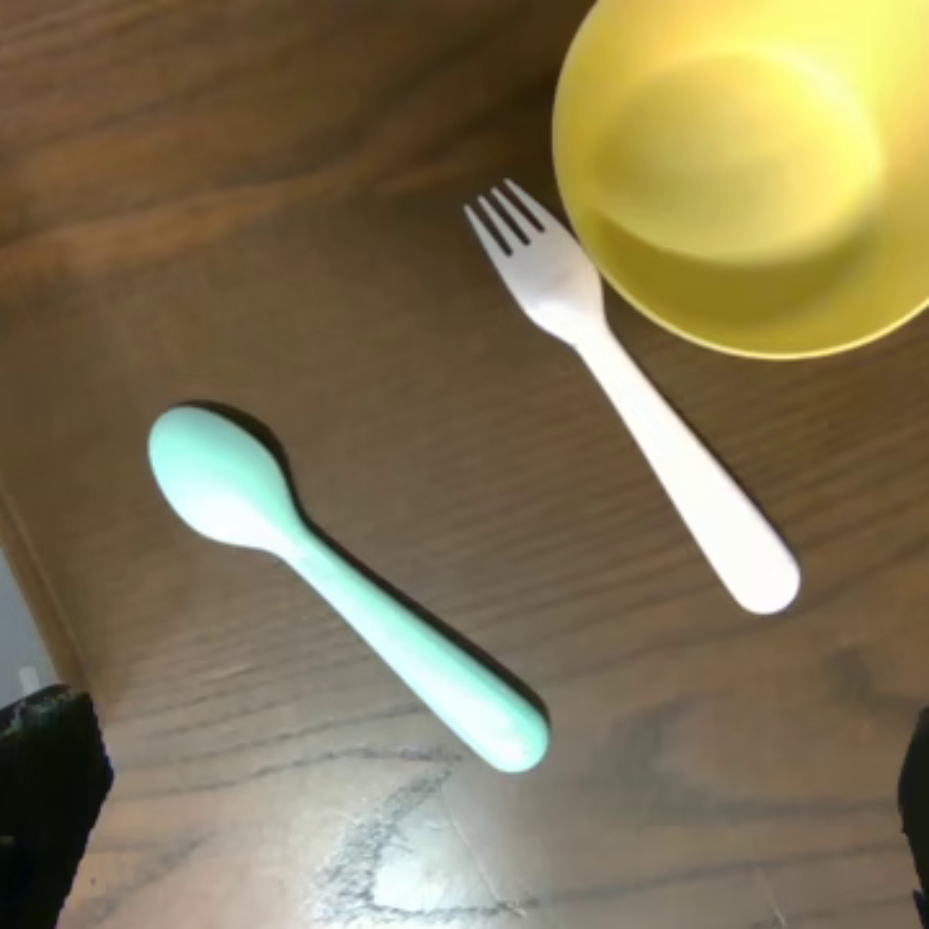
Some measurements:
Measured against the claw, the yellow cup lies right.
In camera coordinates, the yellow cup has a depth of 263 mm.
